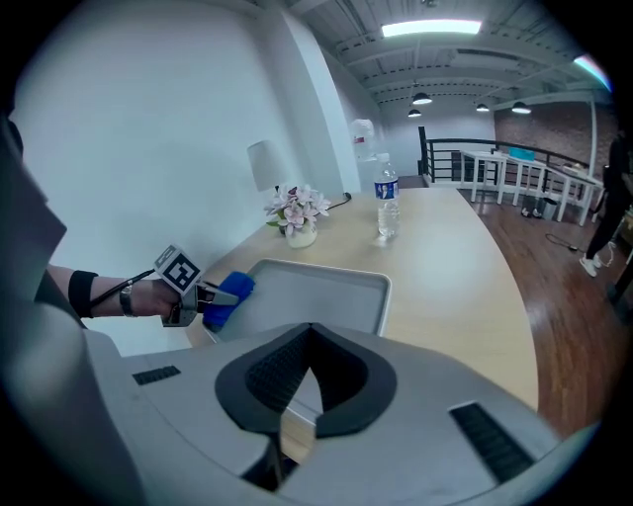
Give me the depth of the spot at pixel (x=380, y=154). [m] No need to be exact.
~0.32 meters.
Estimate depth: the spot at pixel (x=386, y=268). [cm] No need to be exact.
~33 centimeters.
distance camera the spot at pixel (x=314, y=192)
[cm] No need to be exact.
~46 centimeters.
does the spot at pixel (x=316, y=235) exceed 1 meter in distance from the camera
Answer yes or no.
No.
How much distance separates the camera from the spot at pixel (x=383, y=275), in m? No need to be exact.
~0.27 meters.
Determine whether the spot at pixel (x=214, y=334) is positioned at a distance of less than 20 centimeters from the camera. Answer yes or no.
No.
